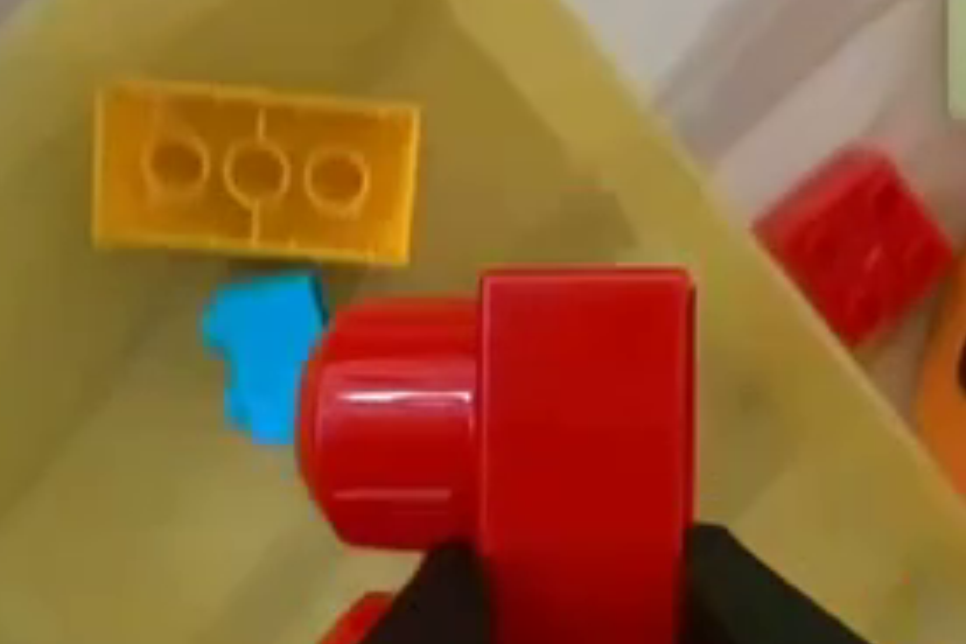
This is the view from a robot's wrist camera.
Prompt: If y coordinates were measured upward from the bottom edge of the photo, which of the red block near (533, 516) or the yellow brick near (260, 173) would have the smaller y?
A) the red block
B) the yellow brick
Response: A

Prompt: Viewing this image upside down (turned, not mirrored), which side of the red block near (533, 516) is the yellow brick near (260, 173) on, left or right?
A) left
B) right
Response: B

Prompt: Which side of the red block near (533, 516) would I tap, right or left as seen in the image, to move it farther from the yellow brick near (260, 173)?
A) right
B) left
Response: B

Prompt: If both were the same real size, which would look smaller in the photo: the red block near (533, 516) or the yellow brick near (260, 173)?
A) the red block
B) the yellow brick
Response: B

